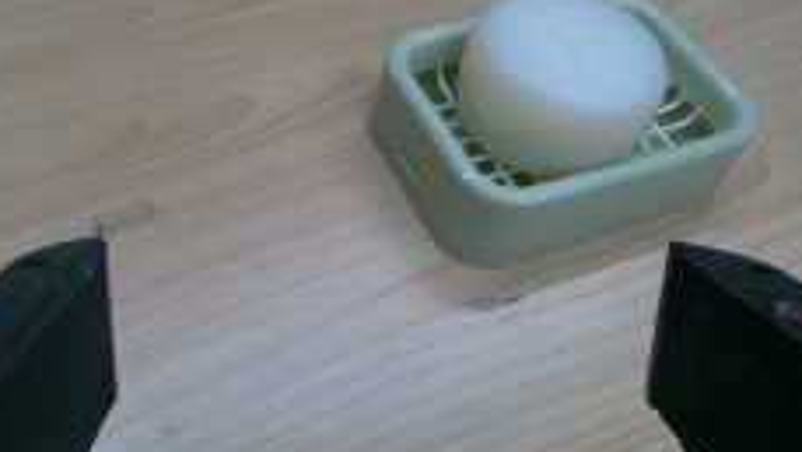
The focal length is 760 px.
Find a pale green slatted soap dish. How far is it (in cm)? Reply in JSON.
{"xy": [478, 218], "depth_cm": 24.1}
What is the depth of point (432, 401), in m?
0.23
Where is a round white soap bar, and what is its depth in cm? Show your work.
Position in the image: (565, 78)
Edges: (462, 50), (655, 115)
Size in the image = √((655 - 462)² + (115 - 50)²) = 204 px
Actual size ≈ 6.4 cm
Depth = focal length × actual size / size in the image = 760 × 6.4 / 204 = 23.8 cm
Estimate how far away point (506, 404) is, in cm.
22.9
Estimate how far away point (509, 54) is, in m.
0.24
